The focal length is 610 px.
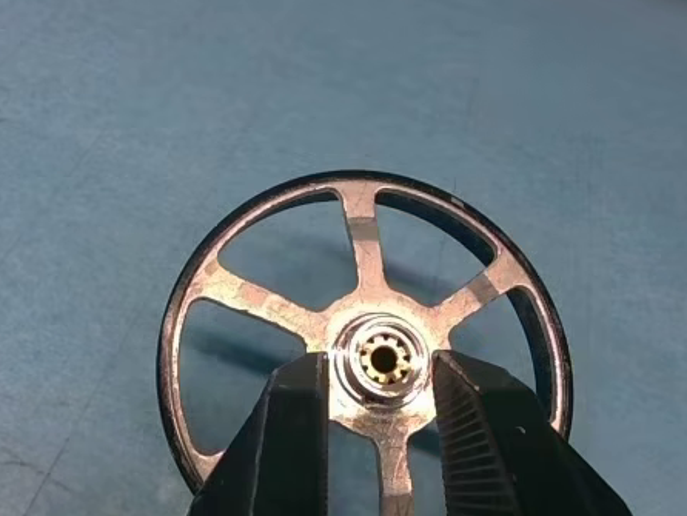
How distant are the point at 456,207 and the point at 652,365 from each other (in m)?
0.100

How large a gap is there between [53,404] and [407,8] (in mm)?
214

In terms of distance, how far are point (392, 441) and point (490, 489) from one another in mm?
38

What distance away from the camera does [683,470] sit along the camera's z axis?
0.162m

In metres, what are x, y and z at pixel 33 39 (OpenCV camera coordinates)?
(-0.103, -0.072, 0.200)

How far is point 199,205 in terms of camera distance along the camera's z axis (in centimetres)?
17.5

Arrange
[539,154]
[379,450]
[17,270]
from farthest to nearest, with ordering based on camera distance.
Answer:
1. [539,154]
2. [17,270]
3. [379,450]

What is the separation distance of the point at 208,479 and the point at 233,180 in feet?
0.416

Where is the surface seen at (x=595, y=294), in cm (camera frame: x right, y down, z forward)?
(7.8, 1.2, 19.4)

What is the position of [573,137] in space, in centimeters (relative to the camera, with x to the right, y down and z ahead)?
(8.7, -4.5, 24.1)

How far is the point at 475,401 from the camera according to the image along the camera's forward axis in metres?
0.081

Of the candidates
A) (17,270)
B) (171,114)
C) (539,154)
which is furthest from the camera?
(539,154)

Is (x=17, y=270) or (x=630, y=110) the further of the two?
(x=630, y=110)

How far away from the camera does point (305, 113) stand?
0.211 meters

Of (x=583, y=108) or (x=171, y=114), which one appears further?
(x=583, y=108)

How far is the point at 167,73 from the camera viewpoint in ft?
0.675

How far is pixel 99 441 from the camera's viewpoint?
0.128 metres

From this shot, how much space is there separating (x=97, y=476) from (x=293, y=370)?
64 millimetres

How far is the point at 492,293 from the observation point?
116mm

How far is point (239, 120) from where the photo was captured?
201 millimetres

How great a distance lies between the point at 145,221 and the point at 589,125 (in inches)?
6.95

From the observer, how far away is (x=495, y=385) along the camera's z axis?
0.085 meters

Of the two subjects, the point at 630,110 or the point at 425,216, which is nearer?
the point at 425,216
